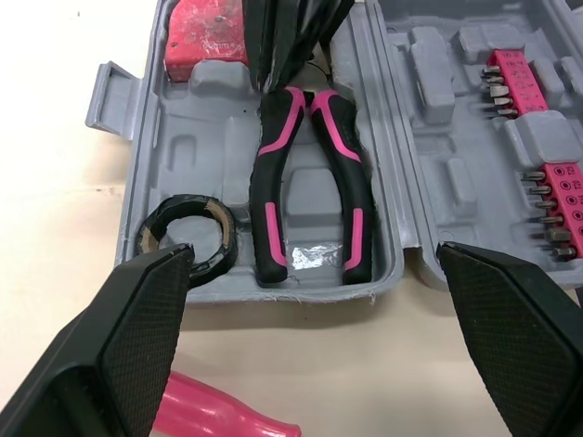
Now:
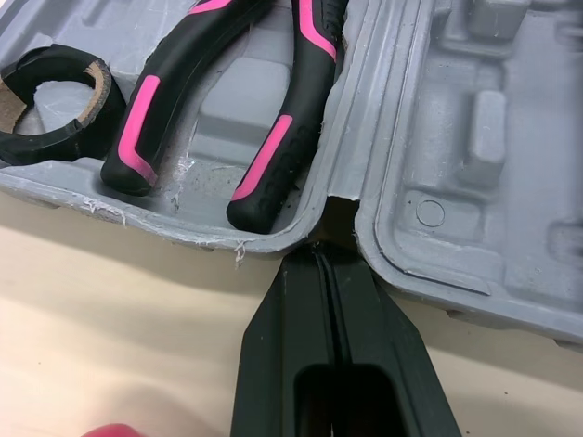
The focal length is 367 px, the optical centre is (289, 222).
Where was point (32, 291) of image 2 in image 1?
[49, 297]
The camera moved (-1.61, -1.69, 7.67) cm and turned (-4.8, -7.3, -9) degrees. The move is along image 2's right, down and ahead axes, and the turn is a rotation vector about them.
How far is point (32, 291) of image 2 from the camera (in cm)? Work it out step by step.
Same point in image 1: (49, 297)
Lens distortion: small
Corrected for the turn = (49, 297) rotated by (4.8, 7.3, 9) degrees = (107, 230)
Disparity in x = 107 - 32 = 75 px
Pixels from centre = 107 - 289 = -182 px
Depth = (focal length · move right - pixels from centre · move ahead) / disparity = (367 · (-1.61) - (-182) · 7.67) / 75 = (-590.87 - (-1395.94)) / 75 = 805.07 / 75 = 10.7 cm
